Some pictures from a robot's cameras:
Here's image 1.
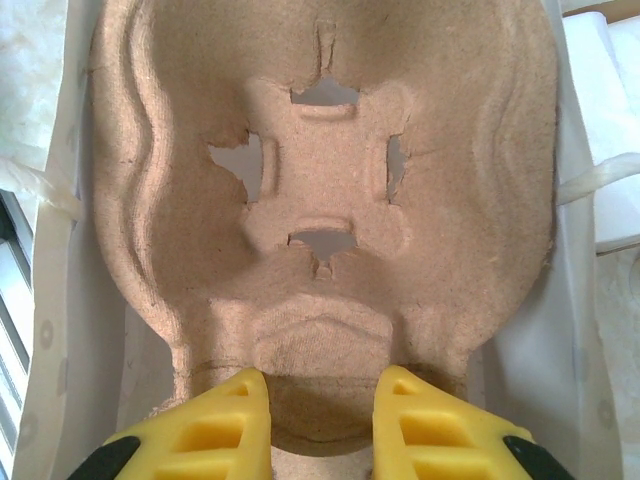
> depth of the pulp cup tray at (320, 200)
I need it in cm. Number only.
12.8
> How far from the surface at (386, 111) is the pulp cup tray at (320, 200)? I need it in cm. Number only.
3.4
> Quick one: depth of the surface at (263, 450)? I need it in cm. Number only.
6.1
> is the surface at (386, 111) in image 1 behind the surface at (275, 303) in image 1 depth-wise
yes
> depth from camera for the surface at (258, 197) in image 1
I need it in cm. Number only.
12.7
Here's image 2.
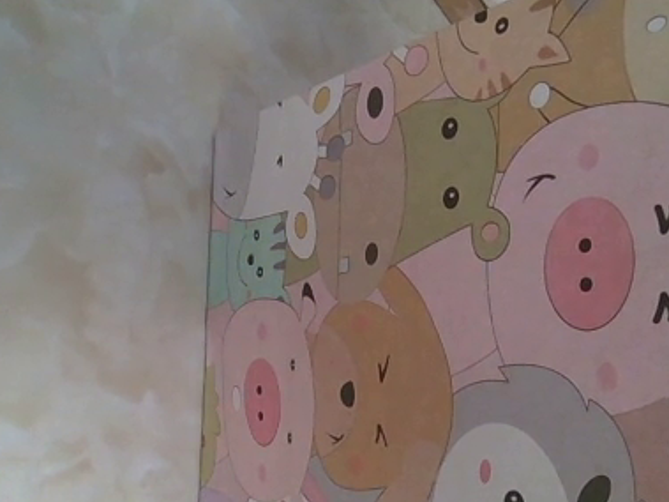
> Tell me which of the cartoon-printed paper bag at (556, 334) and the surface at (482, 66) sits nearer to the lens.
cartoon-printed paper bag at (556, 334)
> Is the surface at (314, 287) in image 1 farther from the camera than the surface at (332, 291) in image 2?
no
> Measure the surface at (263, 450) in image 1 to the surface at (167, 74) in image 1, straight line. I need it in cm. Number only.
7.9
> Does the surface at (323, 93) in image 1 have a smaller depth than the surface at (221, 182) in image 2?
yes
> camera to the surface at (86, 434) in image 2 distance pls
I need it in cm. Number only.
22.9
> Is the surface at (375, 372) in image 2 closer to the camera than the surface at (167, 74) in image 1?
no
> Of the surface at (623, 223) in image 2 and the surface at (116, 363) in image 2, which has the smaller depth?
surface at (623, 223) in image 2
